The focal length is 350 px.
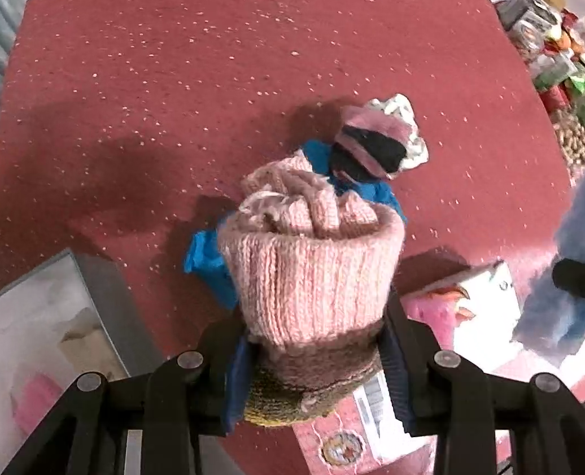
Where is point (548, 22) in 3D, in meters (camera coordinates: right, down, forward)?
(0.614, -0.507, 0.541)

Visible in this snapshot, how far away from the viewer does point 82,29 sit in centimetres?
32.8

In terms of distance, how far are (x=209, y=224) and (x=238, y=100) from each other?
13.3 centimetres

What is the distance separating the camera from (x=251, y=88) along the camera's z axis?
34.2 cm

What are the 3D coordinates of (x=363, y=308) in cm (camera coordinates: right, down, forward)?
(1.9, 1.9, 9.1)

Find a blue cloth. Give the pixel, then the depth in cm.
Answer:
(208, 262), 26.8 cm

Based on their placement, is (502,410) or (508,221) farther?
(508,221)

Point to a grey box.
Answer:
[27, 336]

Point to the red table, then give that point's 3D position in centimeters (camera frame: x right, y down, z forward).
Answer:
(191, 59), at (-11.7, -19.5, 34.0)

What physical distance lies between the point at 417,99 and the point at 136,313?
377 millimetres

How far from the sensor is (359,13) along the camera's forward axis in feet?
1.239

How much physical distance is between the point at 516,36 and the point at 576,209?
27.32 inches

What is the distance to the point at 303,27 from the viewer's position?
363mm

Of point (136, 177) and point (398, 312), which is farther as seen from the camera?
point (136, 177)

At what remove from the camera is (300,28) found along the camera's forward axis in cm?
36.2

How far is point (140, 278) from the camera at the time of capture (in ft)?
0.987

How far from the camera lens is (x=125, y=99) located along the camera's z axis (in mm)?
323

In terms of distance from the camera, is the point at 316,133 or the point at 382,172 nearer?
the point at 382,172

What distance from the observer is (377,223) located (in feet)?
0.306

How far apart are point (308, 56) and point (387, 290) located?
34.3 cm
